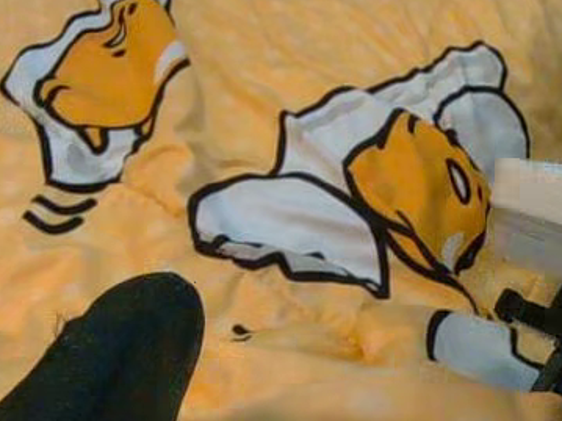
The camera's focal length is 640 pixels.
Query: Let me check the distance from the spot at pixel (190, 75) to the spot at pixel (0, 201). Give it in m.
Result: 0.148
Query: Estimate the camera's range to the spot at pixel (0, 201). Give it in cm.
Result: 38.2
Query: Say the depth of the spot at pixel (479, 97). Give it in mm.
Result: 481
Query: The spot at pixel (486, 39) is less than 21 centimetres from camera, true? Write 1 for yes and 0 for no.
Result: 0
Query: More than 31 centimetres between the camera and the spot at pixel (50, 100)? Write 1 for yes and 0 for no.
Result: 1
